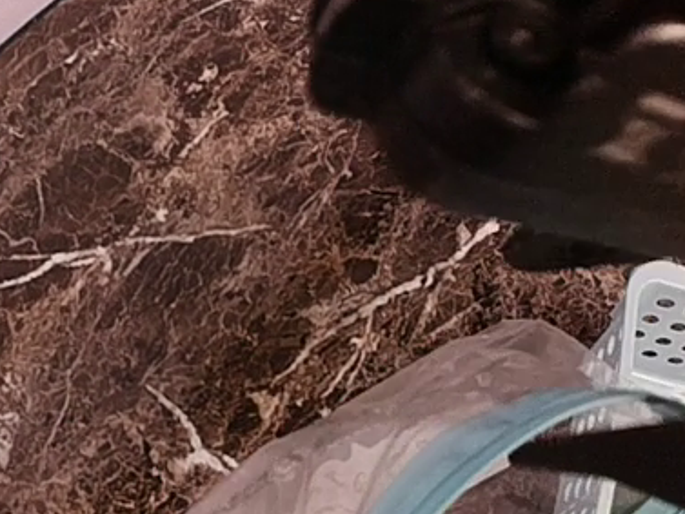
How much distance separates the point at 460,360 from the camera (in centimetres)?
29.3

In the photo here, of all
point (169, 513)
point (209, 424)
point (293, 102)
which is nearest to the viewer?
point (169, 513)

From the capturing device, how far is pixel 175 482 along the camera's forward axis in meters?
0.276

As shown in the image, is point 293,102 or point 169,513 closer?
point 169,513

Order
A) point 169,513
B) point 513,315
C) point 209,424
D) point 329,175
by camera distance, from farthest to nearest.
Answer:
point 329,175
point 513,315
point 209,424
point 169,513

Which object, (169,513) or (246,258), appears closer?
(169,513)

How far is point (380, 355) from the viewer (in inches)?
11.96

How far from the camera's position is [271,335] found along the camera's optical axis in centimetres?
30.9

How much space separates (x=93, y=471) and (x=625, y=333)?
0.251m

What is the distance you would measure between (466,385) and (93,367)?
188 millimetres

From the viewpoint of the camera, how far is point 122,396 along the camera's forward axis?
296 millimetres

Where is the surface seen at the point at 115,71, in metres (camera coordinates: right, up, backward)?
(-0.153, 0.131, -0.398)

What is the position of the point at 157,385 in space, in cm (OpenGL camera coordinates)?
(-9.3, -6.4, -29.8)

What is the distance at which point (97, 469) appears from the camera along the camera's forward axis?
27.9 cm

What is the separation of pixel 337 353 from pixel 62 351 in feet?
0.482

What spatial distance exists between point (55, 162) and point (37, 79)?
0.086m

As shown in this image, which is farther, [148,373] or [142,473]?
[148,373]

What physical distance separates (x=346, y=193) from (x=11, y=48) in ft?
0.970

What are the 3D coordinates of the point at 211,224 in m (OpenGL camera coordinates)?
(-0.072, 0.019, -0.339)

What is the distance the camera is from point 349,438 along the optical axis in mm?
274

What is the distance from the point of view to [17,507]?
0.882 ft

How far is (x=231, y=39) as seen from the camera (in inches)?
16.01

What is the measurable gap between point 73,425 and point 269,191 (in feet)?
0.545
